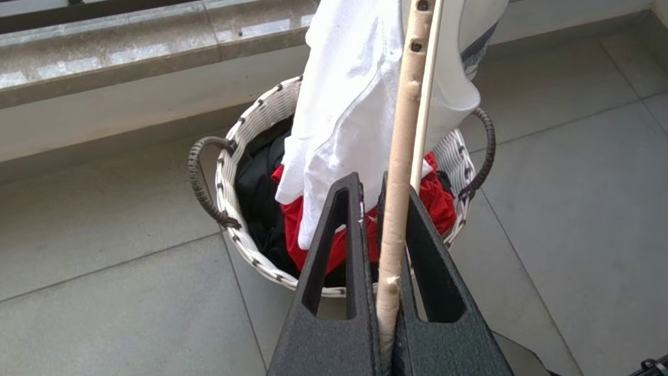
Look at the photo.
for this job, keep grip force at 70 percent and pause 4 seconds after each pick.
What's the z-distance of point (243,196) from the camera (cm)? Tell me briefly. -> Roughly 71.9 centimetres.
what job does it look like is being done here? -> handling laundry at a basket
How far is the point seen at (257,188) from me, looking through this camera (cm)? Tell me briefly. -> It's about 70.2 centimetres away.
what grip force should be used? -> 70 percent
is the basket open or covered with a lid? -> it's open, with no lid on it.
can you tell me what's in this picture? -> a black gripper reaches over a white woven basket with dark handles that holds white, red and black fabric on a grey tiled floor.
